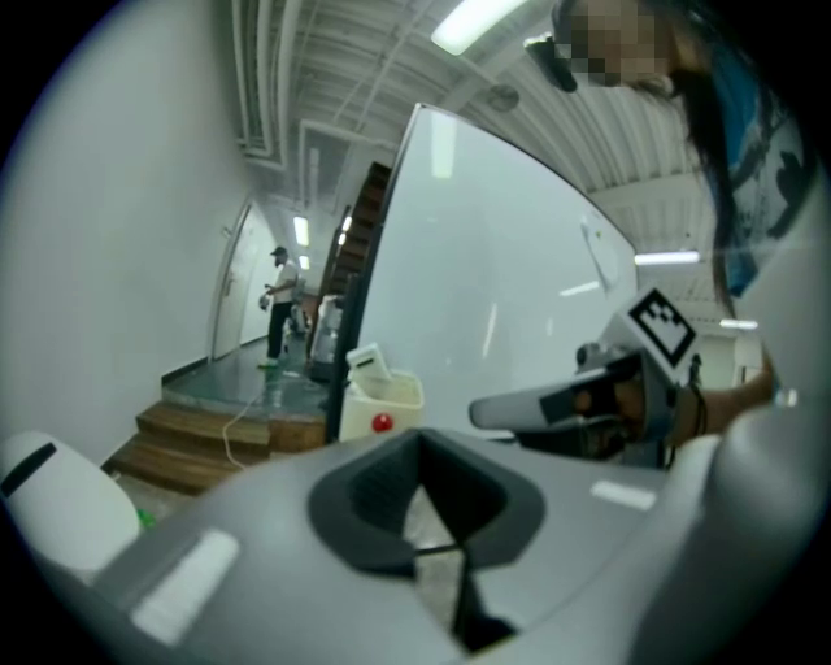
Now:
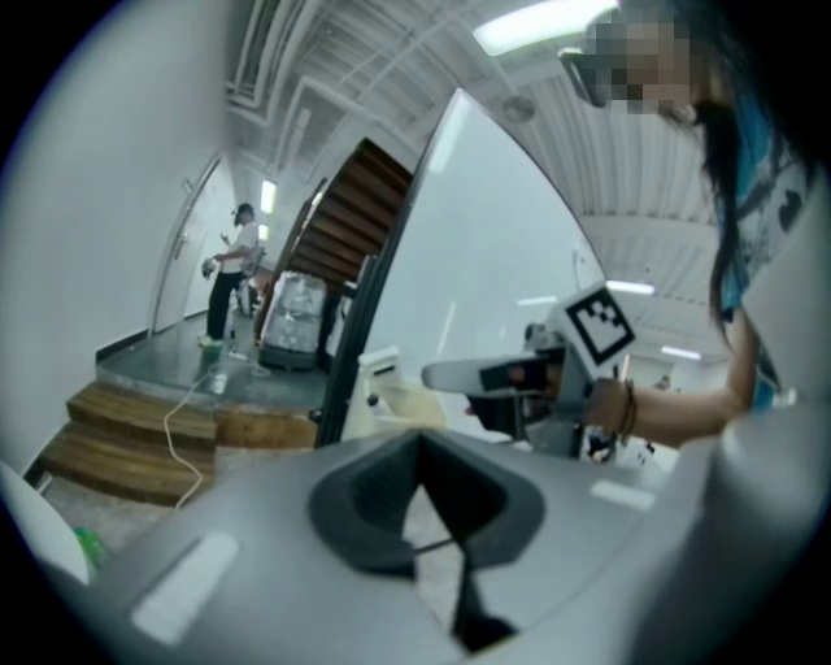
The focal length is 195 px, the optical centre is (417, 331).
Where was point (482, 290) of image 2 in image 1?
[467, 284]
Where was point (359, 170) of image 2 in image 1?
[377, 193]
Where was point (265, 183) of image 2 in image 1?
[296, 219]
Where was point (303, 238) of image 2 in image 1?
[339, 263]
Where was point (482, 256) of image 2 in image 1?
[462, 252]
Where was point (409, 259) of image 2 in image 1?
[387, 269]
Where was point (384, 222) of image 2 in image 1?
hidden
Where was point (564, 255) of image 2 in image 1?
[571, 232]
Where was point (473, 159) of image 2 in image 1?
[441, 163]
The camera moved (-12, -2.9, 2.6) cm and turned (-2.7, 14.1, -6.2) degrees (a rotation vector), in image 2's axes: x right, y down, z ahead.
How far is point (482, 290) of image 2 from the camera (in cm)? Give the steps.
In image 1: (467, 284)
Lens distortion: small
Corrected for the turn = (467, 284) rotated by (2.7, -14.1, 6.2) degrees = (423, 279)
Shift in x = 423 - 482 = -59 px
Pixels from centre = 423 - 417 = 6 px
Depth = (focal length × move right - pixels from centre × move ahead) / shift = (195 × (-12) - 6 × 2.6) / (-59) = (-2340 - 15.6) / (-59) = -2355.6 / (-59) = 39.9 cm
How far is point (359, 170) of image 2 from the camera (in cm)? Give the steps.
In image 1: (377, 193)
Lens distortion: too large to triangulate
Depth by eye ≈ 173.6 cm
